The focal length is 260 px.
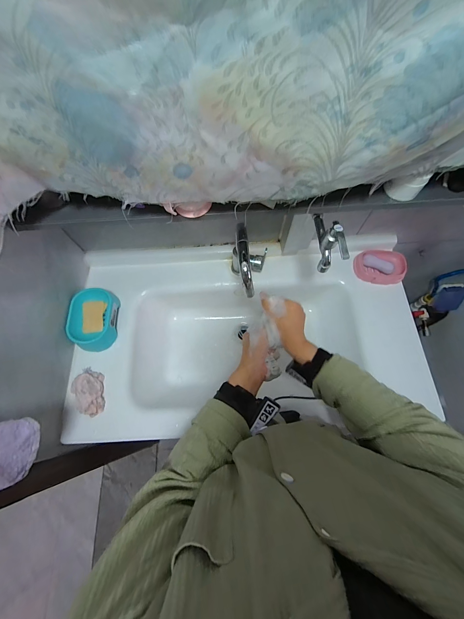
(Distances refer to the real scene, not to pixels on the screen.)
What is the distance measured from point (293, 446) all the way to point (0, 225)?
1.773 feet

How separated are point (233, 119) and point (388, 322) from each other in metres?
0.627

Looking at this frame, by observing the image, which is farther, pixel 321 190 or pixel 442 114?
pixel 321 190

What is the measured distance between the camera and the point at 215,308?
82.5cm

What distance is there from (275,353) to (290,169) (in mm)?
311

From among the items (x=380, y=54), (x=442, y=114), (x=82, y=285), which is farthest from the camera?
(x=82, y=285)

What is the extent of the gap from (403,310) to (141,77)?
2.439 feet

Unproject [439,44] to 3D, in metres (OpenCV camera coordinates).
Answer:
(0.188, -0.239, 0.233)

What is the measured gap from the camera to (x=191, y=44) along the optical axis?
0.787 ft

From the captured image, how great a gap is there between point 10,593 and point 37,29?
74.40 inches

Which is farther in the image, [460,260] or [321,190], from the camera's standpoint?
[460,260]

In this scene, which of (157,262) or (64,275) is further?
(157,262)

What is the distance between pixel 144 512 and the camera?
30.5cm

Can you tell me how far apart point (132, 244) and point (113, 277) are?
11.1 cm

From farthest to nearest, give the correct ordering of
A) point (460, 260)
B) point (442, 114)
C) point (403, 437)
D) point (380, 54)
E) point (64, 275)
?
point (460, 260)
point (64, 275)
point (403, 437)
point (442, 114)
point (380, 54)

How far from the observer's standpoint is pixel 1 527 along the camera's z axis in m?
1.122

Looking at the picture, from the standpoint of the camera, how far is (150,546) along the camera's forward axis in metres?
0.249

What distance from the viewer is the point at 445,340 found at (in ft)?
4.019

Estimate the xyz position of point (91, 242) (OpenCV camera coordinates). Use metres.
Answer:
(-0.385, -0.185, 0.706)

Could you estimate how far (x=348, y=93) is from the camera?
0.906 feet

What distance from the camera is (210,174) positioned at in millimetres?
354

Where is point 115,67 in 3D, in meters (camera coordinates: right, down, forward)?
(-0.112, -0.234, 0.249)

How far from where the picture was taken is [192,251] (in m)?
0.760
